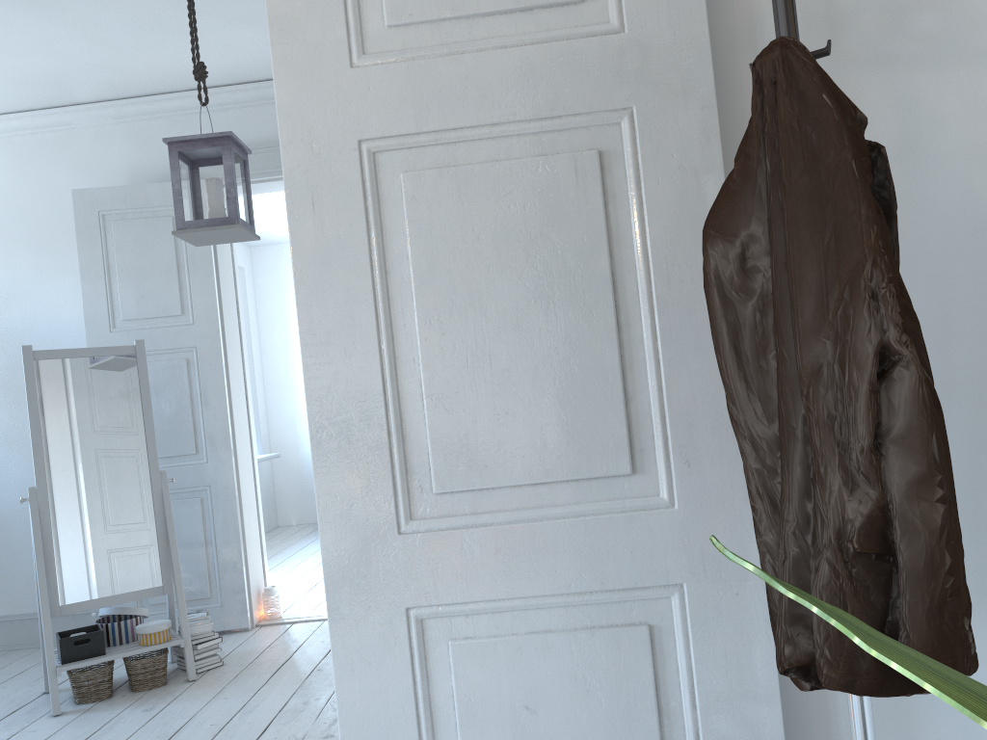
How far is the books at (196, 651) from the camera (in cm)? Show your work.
Endpoints: (170, 652), (221, 649)
Real size ≈ 22.9 cm
Size in the image = √((221 − 170)² + (652 − 649)²) = 51 px
Focal length ≈ 850 px
Distance = focal length × real size ÷ size in the image = 850 × 22.9 ÷ 51 = 381.7 cm
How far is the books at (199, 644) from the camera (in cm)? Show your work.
Endpoints: (178, 652), (221, 637)
Real size ≈ 20.8 cm
Size in the image = √((221 − 178)² + (652 − 637)²) = 46 px
Distance = focal length × real size ÷ size in the image = 850 × 20.8 ÷ 46 = 384.3 cm
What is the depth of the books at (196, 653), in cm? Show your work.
Endpoints: (170, 651), (221, 651)
Real size ≈ 22.7 cm
Size in the image = 221 − 170 = 51 px
Distance = focal length × real size ÷ size in the image = 850 × 22.7 ÷ 51 = 378.3 cm
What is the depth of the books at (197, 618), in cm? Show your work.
Endpoints: (187, 620), (210, 616)
Real size ≈ 10.4 cm
Size in the image = √((210 − 187)² + (620 − 616)²) = 23 px
Distance = focal length × real size ÷ size in the image = 850 × 10.4 ÷ 23 = 384.3 cm
